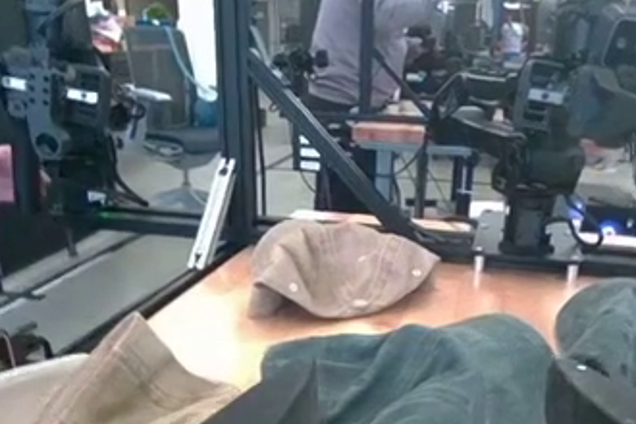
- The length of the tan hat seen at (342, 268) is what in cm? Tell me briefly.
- The span of the tan hat seen at (342, 268) along its longest direction is 17.8 centimetres.
